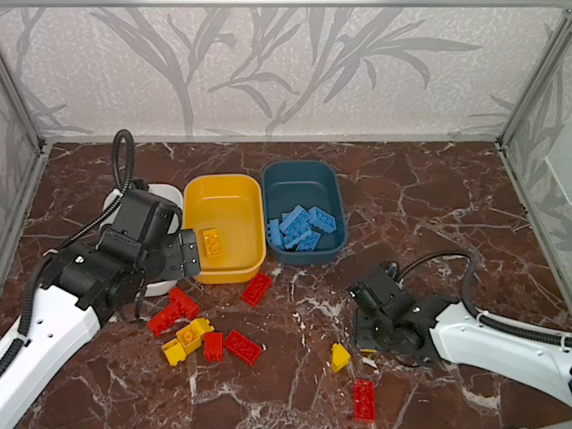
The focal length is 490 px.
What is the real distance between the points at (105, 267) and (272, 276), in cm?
52.5
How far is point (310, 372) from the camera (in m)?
0.874
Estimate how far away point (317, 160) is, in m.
1.180
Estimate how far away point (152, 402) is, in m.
0.840
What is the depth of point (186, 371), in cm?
87.2
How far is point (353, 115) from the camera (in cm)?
122.9
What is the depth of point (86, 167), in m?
1.189
